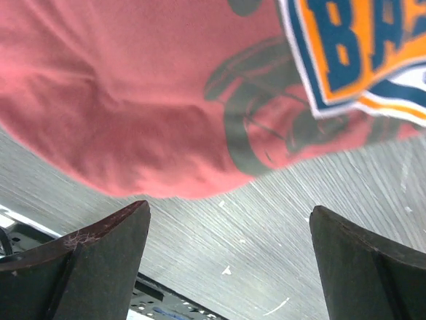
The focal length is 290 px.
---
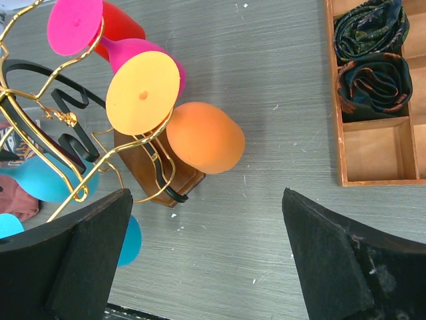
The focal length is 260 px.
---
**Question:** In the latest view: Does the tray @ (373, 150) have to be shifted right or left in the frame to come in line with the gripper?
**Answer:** left

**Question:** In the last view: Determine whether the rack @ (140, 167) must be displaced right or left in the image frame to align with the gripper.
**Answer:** right

